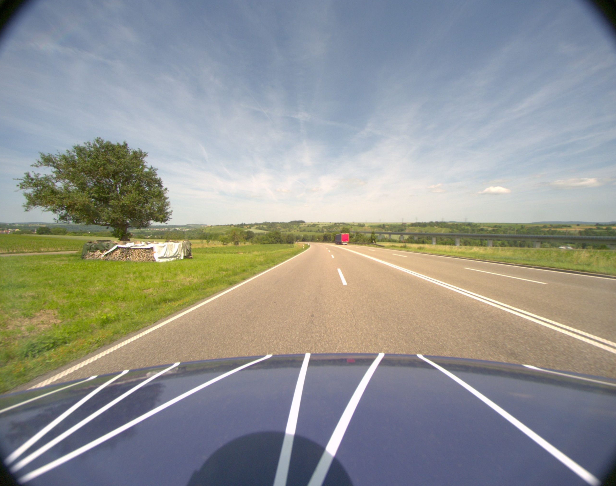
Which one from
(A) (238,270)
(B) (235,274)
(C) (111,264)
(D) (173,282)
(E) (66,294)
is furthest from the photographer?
(C) (111,264)

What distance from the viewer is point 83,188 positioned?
19.3 m

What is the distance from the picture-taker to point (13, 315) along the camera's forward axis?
5332mm

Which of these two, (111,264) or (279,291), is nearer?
(279,291)

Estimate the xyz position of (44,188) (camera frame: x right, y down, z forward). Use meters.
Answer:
(-21.55, -4.45, 17.93)

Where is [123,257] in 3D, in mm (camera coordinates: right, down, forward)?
(-14731, 1208, 17465)

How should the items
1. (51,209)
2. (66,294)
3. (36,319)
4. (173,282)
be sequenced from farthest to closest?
(51,209), (173,282), (66,294), (36,319)

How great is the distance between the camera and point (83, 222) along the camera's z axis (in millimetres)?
21515

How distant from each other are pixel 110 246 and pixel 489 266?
28140mm

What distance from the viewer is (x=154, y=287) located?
340 inches

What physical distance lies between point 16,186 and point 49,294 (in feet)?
58.5

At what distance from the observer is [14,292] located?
25.3ft

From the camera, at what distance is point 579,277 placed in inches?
347

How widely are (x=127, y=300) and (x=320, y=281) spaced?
21.4 feet

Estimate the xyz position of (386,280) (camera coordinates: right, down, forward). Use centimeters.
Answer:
(315, 152, 871)

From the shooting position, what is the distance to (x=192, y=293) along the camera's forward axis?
7.31 metres

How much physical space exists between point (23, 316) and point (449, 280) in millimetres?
12919

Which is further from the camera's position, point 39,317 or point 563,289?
point 563,289

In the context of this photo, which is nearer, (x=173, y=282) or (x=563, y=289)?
(x=563, y=289)

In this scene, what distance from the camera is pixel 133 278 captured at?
10653mm

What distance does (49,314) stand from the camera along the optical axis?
5540 millimetres

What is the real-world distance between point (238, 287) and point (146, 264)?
12.4m

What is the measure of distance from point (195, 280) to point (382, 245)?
3687 centimetres
